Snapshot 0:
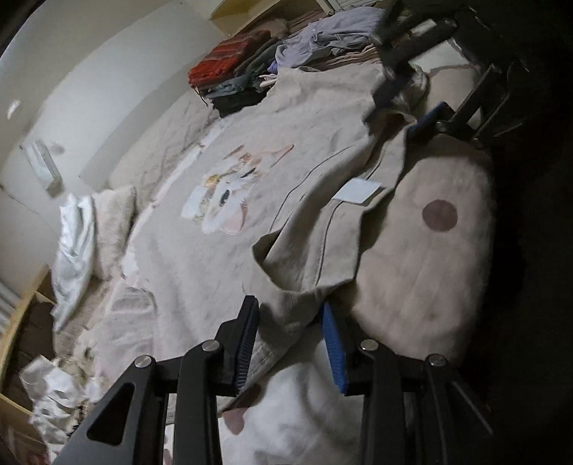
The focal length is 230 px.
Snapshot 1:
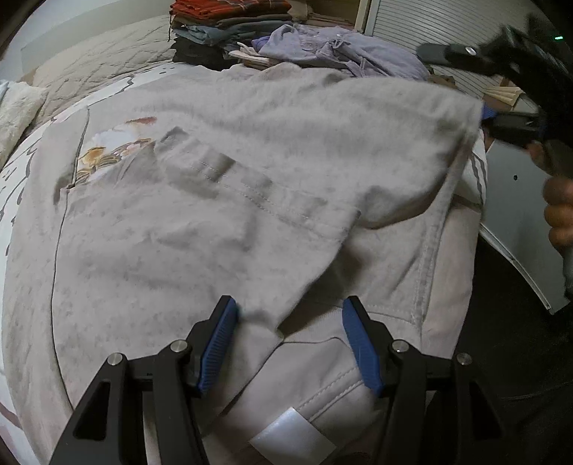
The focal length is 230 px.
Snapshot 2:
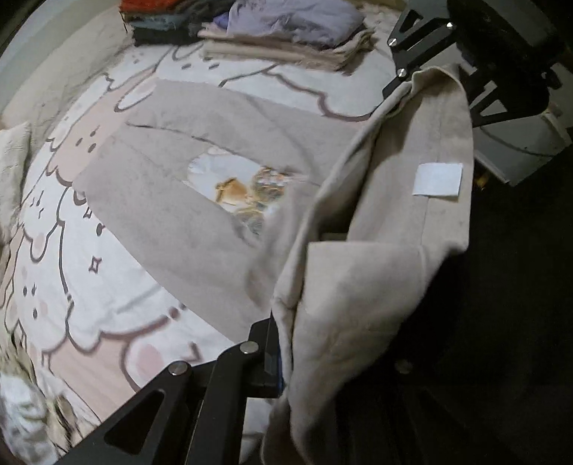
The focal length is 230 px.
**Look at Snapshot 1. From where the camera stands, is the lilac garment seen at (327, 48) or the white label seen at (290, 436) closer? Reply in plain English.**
The white label is nearer the lens.

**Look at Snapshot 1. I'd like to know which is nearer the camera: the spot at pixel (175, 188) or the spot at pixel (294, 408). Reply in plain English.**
It's the spot at pixel (294, 408).

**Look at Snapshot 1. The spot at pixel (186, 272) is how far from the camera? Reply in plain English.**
About 114 mm from the camera.

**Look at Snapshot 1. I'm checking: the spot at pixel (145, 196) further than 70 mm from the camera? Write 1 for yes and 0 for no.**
1

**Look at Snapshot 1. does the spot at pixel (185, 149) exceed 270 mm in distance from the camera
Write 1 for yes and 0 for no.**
0

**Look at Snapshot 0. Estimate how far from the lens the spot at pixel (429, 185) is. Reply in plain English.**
128 mm.

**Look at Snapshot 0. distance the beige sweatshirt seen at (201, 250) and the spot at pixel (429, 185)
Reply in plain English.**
roughly 245 mm

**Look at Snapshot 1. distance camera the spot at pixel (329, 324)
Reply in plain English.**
103 mm.

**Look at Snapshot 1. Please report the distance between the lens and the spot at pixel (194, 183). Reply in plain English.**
Roughly 151 mm from the viewpoint.

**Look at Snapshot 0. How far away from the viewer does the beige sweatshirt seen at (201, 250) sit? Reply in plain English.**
264 mm from the camera.

